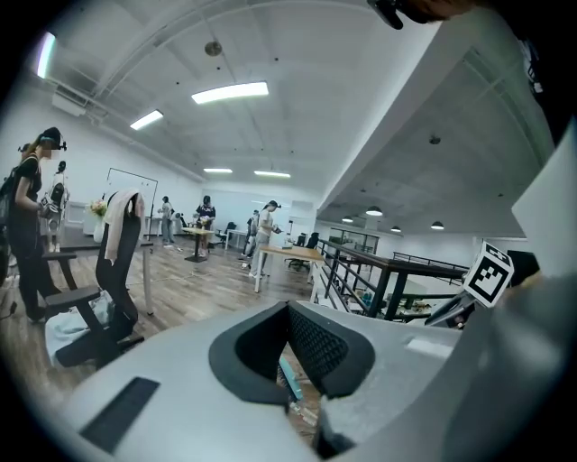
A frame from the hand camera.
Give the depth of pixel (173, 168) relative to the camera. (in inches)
About 156.9 in from the camera.
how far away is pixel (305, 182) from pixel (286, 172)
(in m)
Roughly 1.146 m.
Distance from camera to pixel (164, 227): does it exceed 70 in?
yes
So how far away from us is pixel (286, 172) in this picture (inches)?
It's roughly 170.2 in from the lens.
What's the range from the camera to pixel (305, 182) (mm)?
Depth: 5194 mm.
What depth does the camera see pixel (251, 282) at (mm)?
Somewhere near 2385 mm.
